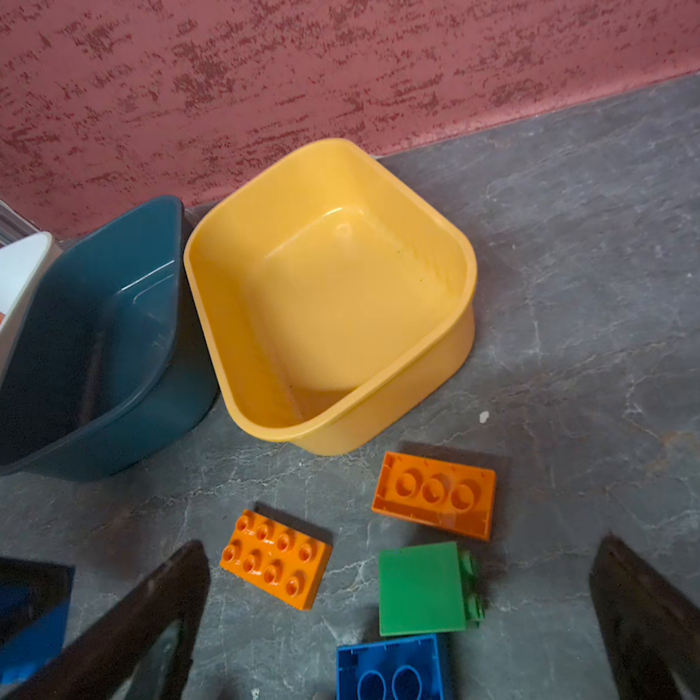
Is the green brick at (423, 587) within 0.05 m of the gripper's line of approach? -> nope
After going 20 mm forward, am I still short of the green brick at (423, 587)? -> yep
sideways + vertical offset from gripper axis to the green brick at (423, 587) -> 0.014 m to the right / 0.083 m down
